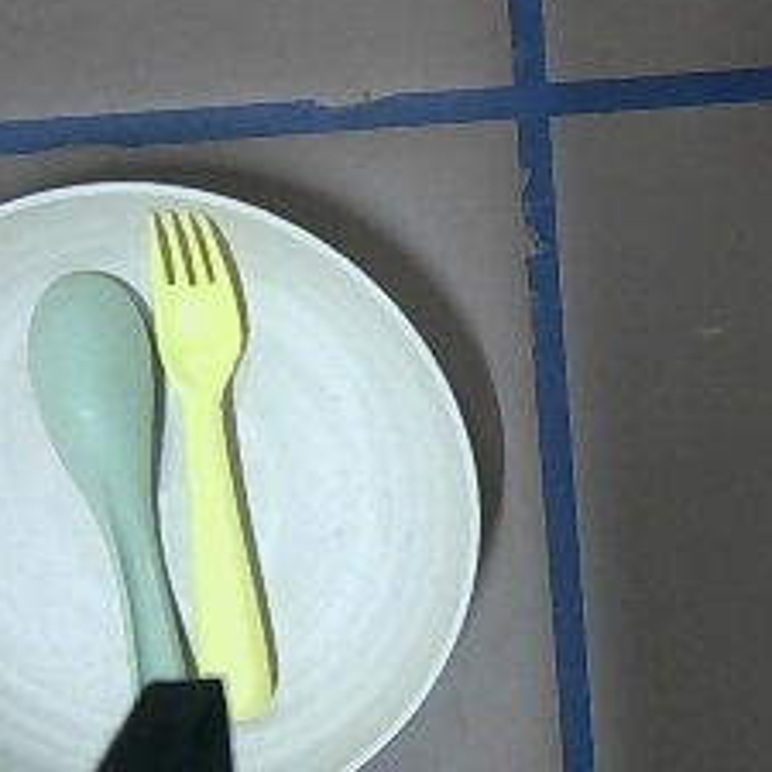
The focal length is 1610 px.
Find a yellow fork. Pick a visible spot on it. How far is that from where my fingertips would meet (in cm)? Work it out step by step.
Where the fingertips would meet: at (709, 717), depth ≈ 15.9 cm
Yellow fork: at (211, 471), depth ≈ 49.3 cm
Ahead = object depth − fingertip depth = 49.3 − 15.9 = 33.4 cm
Right of the fingertips ≈ -12.9 cm
Down from the fingertips ≈ 0.6 cm
Straight-line distance = √(ahead² + right² + down²) = √(33.4² + (-12.9)² + 0.6²) = 35.8 cm
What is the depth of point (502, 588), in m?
0.509
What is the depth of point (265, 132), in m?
0.481
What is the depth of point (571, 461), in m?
0.502
